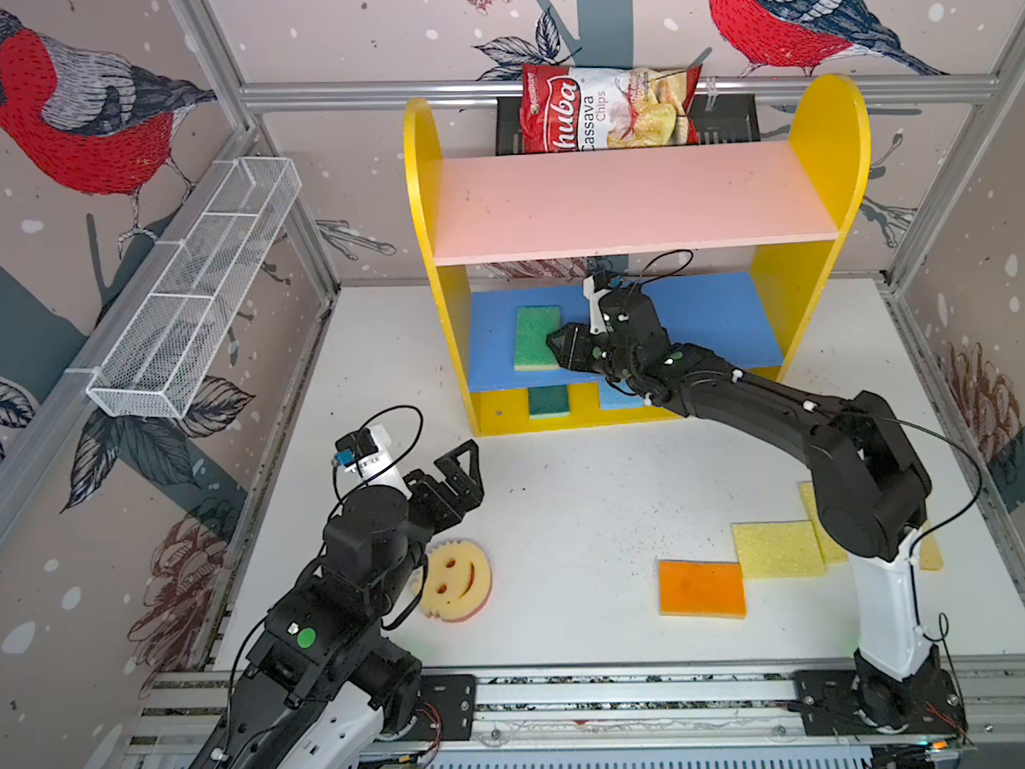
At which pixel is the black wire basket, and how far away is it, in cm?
(722, 116), 95.0 cm
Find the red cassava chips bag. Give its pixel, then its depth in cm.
(566, 110), 88.3 cm
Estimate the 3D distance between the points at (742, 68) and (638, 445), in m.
0.634
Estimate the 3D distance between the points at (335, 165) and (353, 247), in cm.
19.0
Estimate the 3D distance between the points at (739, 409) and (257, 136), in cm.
87.9
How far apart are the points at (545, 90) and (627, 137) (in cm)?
14.0
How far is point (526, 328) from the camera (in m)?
0.947
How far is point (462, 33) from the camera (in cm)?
90.3
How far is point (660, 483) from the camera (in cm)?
95.4
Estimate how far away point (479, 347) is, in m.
0.955
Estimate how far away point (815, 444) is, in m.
0.532
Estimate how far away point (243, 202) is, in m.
0.917
